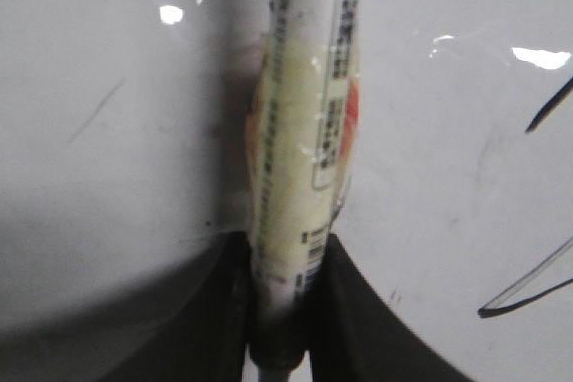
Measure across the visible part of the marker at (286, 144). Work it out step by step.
Physical span ≈ 2.0 cm
Opposite edges: (247, 139), (350, 154)
Span in pixels = √((350 - 247)² + (154 - 139)²) = 104 px
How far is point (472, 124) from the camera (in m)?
0.120
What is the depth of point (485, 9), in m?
0.114
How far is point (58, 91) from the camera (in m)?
0.089
